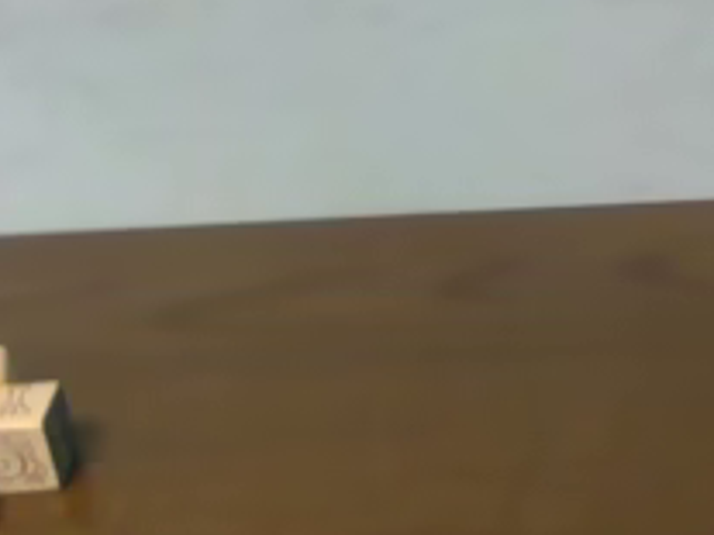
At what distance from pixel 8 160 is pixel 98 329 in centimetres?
13.8

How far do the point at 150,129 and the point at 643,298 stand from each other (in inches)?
10.69

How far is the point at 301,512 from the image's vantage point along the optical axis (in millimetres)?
399

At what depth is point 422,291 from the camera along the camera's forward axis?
1.776 feet

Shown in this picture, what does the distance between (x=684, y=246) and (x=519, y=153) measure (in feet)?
0.336

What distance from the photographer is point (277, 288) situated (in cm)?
56.0

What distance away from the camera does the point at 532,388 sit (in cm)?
45.4

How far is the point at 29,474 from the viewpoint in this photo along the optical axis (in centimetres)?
42.2

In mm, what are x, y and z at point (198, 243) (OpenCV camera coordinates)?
(-79, -11, 616)

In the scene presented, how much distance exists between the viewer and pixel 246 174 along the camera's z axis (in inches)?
24.36

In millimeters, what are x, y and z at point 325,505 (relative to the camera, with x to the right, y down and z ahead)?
(-10, 84, 399)

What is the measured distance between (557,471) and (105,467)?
0.170m

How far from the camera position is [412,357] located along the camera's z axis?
485mm

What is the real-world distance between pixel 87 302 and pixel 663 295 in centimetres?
27.4

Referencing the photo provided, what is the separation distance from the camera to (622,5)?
0.560 meters

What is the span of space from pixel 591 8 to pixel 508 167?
0.093 m

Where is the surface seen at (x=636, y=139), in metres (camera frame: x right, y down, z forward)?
(0.150, -0.068, 0.587)

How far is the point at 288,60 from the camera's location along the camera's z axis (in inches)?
23.23
